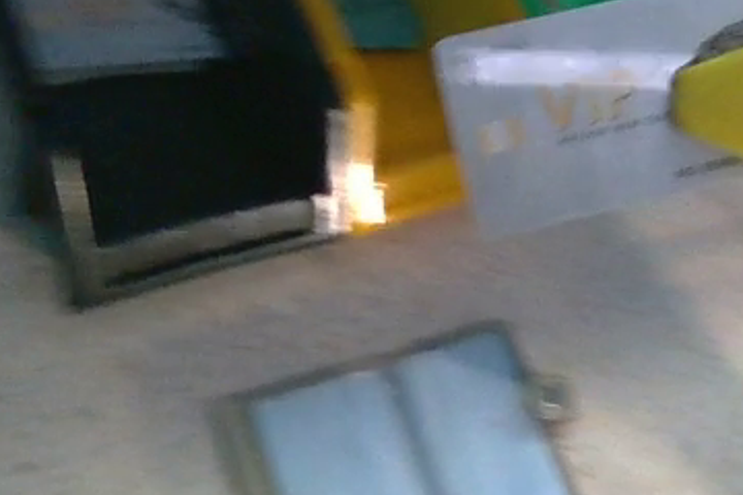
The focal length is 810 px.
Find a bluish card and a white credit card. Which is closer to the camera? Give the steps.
Bluish card: pixel (364, 1), depth ~ 45.3 cm
White credit card: pixel (570, 130), depth ~ 21.3 cm
Depths: 21.3 < 45.3
Closer to the camera: white credit card
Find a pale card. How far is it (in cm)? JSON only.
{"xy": [106, 17], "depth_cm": 36.8}
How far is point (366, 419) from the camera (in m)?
0.37
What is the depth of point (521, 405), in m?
0.41
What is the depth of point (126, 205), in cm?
34.7
